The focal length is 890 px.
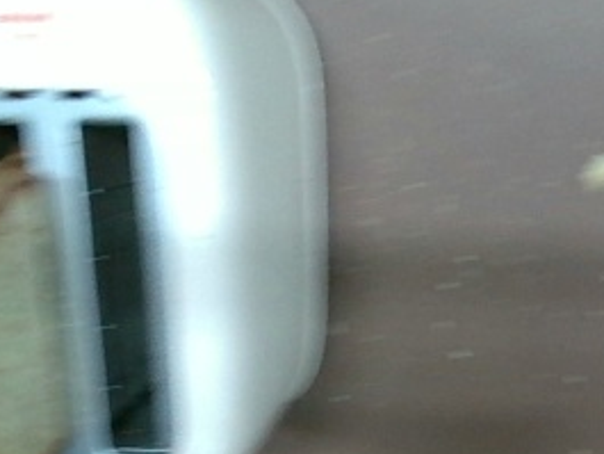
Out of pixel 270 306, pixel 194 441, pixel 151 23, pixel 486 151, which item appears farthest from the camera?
pixel 486 151

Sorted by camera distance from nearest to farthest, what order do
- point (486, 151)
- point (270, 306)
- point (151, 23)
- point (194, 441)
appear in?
point (151, 23), point (194, 441), point (270, 306), point (486, 151)

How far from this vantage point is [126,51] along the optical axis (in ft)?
1.050

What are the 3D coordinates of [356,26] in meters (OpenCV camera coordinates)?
(0.029, -0.100, 0.463)

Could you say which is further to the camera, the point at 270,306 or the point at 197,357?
the point at 270,306

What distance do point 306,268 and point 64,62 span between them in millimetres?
162

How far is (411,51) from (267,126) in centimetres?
12.6

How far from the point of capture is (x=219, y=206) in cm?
32.8

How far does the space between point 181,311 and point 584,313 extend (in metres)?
0.235

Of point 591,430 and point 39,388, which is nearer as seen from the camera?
point 39,388

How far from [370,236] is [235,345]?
0.515 ft

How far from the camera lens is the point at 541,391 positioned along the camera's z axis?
47.3 centimetres

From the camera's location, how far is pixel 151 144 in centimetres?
32.7

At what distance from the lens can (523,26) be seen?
17.55 inches

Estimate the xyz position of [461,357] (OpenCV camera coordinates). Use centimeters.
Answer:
(8.8, 7.2, 47.9)

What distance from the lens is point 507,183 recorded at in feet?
1.507

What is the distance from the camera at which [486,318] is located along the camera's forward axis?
473 mm

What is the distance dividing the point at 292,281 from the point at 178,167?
0.107 m

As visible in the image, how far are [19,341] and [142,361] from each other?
0.182 ft

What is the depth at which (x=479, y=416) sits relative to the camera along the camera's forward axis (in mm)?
482

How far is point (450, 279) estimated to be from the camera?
47.4cm

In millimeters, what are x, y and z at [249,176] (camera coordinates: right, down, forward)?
(-19, -18, 343)

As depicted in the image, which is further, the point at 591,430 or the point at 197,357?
the point at 591,430
